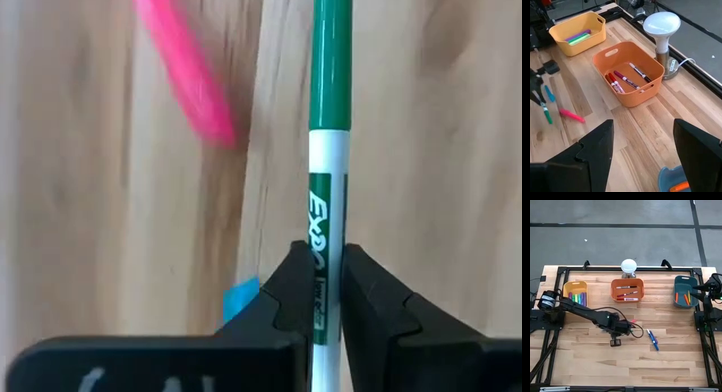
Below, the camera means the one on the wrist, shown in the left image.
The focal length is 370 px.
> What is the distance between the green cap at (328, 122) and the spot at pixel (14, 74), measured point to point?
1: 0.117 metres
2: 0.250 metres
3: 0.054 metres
1
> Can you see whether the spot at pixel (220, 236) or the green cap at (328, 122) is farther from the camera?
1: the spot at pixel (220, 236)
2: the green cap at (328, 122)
1
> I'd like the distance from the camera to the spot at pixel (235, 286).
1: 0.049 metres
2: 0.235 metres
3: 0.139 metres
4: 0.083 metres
3
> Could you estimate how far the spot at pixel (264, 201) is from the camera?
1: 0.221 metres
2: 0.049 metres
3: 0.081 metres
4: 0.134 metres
4
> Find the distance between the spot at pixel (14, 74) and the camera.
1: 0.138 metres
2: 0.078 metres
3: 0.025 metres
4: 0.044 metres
1
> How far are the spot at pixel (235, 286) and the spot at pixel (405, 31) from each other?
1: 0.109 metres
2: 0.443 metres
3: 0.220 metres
1
